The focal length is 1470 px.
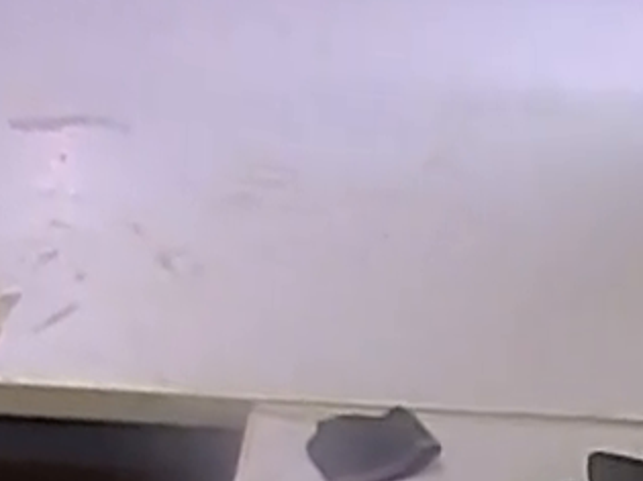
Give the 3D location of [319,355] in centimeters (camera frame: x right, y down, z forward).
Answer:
(0.0, 8.7, 113.1)

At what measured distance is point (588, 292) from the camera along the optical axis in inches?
42.44

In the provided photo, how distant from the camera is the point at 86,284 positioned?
0.849 meters

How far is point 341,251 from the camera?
3.540 feet

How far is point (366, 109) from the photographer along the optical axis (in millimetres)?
1052

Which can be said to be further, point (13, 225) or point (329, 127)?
point (329, 127)

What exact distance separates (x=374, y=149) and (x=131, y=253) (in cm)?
24.6

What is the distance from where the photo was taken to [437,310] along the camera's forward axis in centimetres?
112.2

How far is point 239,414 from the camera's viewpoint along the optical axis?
2.392ft

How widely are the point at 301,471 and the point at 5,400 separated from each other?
0.159 meters

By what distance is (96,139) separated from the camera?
3.570 feet

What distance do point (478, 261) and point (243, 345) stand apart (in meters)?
0.193

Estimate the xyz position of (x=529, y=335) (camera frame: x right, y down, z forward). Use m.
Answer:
(0.160, 0.073, 1.125)

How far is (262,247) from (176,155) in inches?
3.71

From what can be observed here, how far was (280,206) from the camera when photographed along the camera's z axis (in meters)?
1.072

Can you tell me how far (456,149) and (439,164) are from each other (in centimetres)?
1.6

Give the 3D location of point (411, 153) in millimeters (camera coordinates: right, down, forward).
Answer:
(63, -61, 1040)

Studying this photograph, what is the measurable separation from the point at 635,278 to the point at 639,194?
63 millimetres

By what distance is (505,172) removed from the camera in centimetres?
106.4
